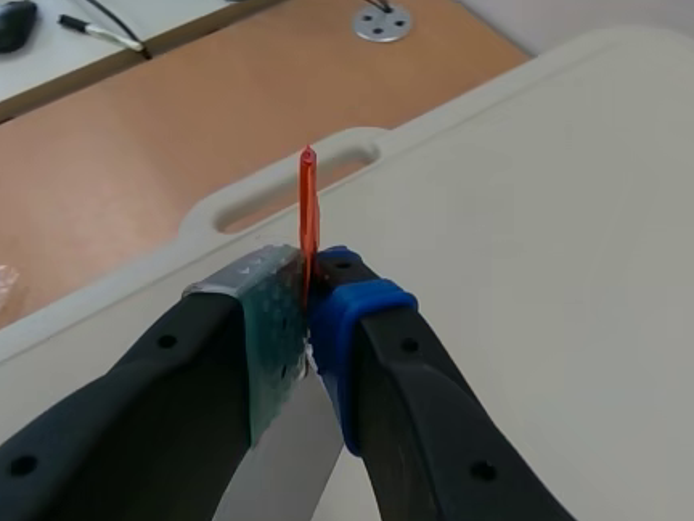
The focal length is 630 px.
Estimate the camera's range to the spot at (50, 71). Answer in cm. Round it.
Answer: 76 centimetres.
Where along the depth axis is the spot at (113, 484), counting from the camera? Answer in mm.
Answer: 71 millimetres.
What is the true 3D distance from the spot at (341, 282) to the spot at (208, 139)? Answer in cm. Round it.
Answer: 61 centimetres.
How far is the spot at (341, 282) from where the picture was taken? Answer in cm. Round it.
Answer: 11 centimetres.
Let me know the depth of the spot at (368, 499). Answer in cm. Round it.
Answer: 26 centimetres.
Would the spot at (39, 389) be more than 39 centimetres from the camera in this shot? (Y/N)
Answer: N.
